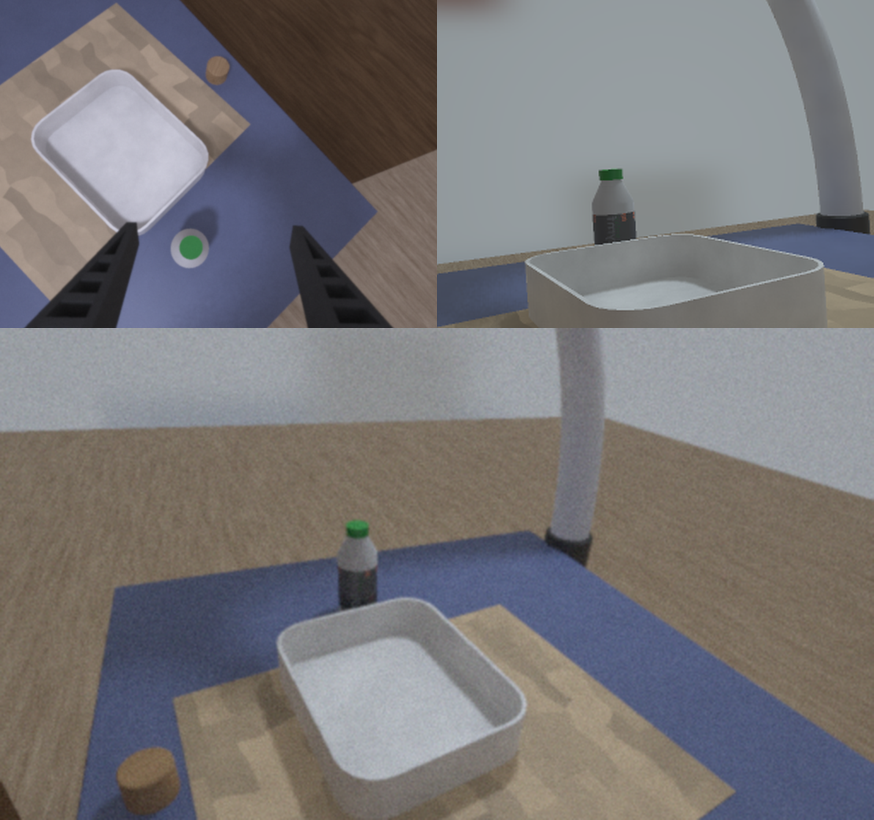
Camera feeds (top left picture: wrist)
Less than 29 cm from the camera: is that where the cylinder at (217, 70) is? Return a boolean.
false
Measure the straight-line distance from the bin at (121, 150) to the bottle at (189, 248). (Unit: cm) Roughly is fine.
I'd say 24 cm.
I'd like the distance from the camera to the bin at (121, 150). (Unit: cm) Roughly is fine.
The camera is 56 cm from the bin at (121, 150).
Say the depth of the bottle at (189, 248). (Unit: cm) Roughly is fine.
41 cm or so.
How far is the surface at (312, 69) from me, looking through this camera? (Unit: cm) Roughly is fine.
Roughly 83 cm from the viewpoint.
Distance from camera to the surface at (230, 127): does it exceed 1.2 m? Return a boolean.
false
